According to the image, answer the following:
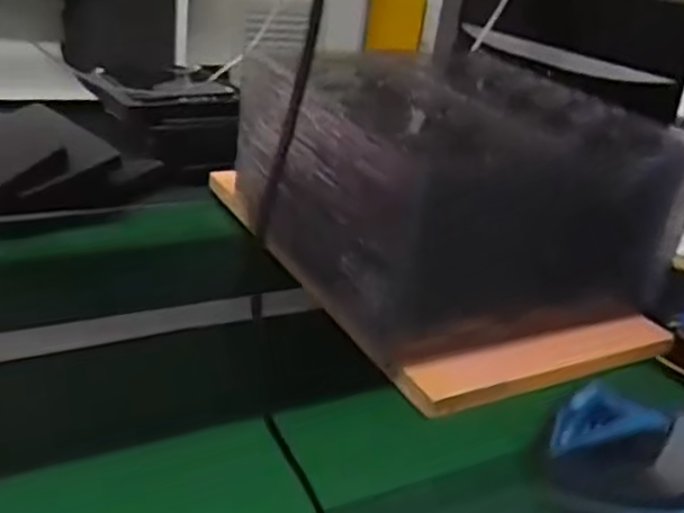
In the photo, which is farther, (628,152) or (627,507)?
(628,152)

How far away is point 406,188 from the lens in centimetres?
66.4

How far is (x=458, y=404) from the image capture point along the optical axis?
72.7 cm

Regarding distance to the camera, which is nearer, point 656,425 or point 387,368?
point 656,425

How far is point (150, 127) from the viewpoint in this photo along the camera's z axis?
1132 millimetres

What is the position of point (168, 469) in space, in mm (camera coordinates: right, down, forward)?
(-128, 157, 531)

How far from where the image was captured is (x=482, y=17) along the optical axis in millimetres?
1175

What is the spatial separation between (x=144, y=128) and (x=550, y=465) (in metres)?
0.943

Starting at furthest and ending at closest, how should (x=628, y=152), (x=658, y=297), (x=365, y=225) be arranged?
1. (x=658, y=297)
2. (x=628, y=152)
3. (x=365, y=225)

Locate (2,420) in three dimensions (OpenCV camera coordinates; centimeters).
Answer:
(-31.9, 15.4, 67.3)

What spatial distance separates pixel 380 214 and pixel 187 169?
1.761ft

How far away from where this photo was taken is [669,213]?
2.821 feet

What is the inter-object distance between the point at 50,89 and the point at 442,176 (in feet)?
6.338

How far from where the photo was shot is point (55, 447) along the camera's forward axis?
69.4 cm

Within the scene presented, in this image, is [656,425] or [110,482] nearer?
[656,425]

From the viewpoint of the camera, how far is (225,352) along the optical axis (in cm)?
75.8

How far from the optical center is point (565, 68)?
3.709ft

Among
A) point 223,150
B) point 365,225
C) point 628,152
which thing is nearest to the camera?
point 365,225

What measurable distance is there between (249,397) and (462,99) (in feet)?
1.427

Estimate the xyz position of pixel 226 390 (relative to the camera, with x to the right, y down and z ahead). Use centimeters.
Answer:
(-12.1, 14.1, 75.8)

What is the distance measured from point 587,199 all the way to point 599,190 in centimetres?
2.2

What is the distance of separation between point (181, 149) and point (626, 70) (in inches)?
26.49

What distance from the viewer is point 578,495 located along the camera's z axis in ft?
1.065
